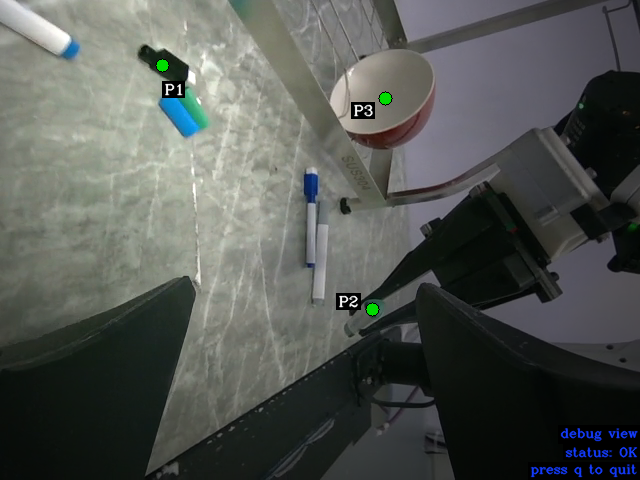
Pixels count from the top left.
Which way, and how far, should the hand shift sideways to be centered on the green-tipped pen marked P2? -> right by 38 mm
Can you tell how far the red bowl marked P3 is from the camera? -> around 453 mm
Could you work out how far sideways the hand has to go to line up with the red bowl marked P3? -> right by 79 mm
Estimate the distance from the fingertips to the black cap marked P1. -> around 202 mm
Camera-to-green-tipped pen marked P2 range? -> around 235 mm
